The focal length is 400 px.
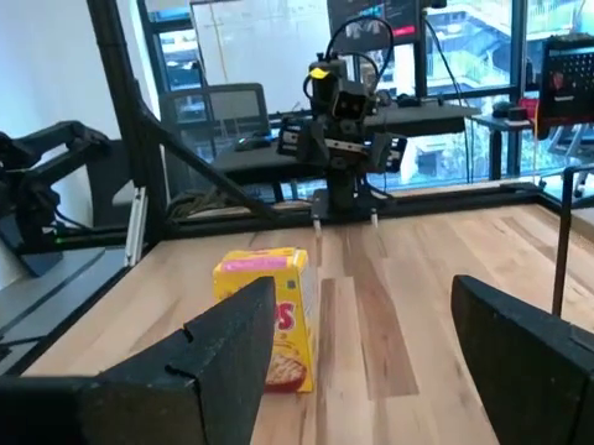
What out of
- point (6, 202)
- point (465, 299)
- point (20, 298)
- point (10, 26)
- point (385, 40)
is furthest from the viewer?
point (10, 26)

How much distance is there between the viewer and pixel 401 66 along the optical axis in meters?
1.54

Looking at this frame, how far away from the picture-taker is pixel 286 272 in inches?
12.73

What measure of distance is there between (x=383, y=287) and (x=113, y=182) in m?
3.59

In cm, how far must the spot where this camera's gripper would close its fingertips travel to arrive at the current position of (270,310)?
2.8

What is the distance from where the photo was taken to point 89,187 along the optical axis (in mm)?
3796

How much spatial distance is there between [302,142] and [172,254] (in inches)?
13.15

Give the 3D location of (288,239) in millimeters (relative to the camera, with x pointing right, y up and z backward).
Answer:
(-12, -30, -723)

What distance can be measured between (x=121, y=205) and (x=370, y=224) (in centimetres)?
105.0

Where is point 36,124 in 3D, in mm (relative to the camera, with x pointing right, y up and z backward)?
(-2023, 768, -3290)

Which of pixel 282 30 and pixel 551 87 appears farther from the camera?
pixel 282 30

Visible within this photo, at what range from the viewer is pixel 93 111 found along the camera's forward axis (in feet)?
11.78

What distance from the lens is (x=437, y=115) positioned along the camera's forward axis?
44.21 inches

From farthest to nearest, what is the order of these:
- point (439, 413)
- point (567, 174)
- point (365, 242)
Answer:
point (365, 242)
point (439, 413)
point (567, 174)

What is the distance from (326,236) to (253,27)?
3097 millimetres

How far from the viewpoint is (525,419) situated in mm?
69

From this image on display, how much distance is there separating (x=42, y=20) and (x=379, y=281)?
3846 mm

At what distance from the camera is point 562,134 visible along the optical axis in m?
3.21

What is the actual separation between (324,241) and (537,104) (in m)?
2.04

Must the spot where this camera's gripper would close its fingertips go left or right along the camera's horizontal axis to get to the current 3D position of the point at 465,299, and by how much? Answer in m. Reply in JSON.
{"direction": "right", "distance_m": 0.020}

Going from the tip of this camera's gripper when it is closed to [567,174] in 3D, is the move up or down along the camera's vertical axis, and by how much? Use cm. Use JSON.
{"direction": "up", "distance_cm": 5.3}

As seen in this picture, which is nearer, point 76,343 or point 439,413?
point 439,413

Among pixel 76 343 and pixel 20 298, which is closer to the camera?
pixel 76 343

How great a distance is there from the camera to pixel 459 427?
296 mm

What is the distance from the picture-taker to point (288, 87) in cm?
340.3

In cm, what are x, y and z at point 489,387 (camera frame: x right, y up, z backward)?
(4.1, -3.5, -8.2)

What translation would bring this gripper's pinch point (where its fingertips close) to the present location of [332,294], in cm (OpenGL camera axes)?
(2.6, -7.4, -40.6)
